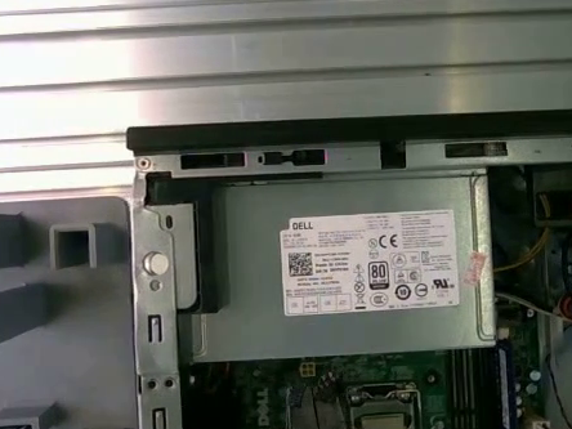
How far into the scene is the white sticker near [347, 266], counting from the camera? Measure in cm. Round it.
22
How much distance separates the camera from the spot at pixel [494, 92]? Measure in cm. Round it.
39
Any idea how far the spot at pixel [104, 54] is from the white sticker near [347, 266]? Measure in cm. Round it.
27
